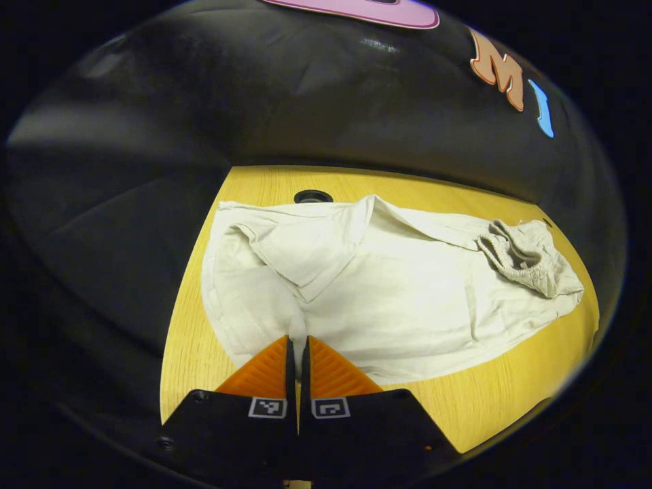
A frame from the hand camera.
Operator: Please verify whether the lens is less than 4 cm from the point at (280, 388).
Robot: no
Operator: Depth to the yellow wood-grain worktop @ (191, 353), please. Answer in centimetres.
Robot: Looks like 11.4 cm.
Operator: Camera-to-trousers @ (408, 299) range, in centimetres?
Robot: The depth is 16.4 cm.
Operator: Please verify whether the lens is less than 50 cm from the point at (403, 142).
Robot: yes
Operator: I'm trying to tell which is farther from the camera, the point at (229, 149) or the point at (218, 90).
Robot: The point at (229, 149) is deeper.
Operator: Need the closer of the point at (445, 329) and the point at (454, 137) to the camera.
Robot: The point at (445, 329), it seems.
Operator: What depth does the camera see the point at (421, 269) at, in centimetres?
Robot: Close to 19.3 cm.
